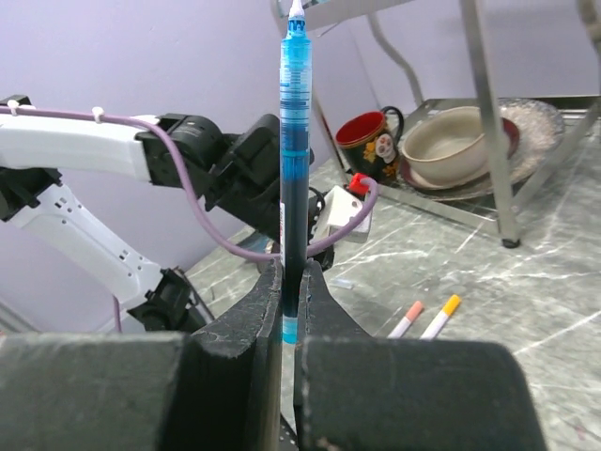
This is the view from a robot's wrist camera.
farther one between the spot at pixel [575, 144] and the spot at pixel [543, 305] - The spot at pixel [575, 144]
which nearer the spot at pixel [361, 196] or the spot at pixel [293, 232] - The spot at pixel [293, 232]
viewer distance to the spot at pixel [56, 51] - 0.664 m
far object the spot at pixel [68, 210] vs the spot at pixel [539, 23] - The spot at pixel [539, 23]
